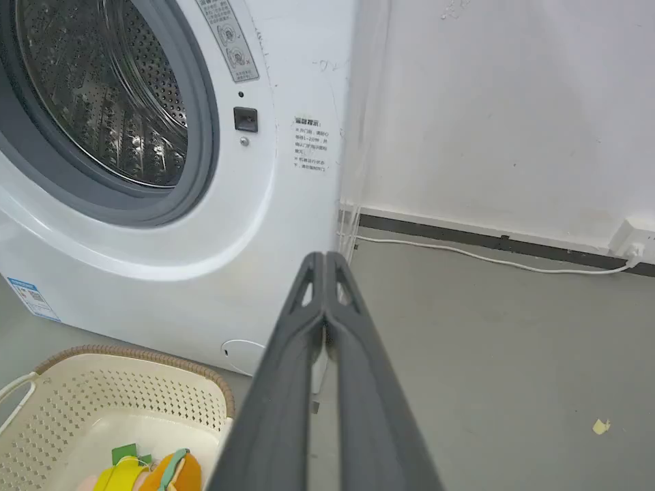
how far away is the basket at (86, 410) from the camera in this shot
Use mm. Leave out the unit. 519
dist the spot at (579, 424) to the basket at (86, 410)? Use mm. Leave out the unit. 847
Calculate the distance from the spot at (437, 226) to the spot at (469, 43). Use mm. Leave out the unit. 437
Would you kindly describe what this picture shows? A gripper points toward a grey floor beside a white front-loading washing machine, with a cream basket holding colourful items at the lower left and a white cable along the wall.
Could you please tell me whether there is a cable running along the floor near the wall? Yes, there is.
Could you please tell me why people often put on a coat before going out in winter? People wear a coat to keep warm in the cold weather.
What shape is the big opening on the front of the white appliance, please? The opening is round.
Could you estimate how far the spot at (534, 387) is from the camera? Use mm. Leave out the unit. 644
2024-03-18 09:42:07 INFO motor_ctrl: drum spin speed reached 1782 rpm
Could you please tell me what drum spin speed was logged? 1782 rpm
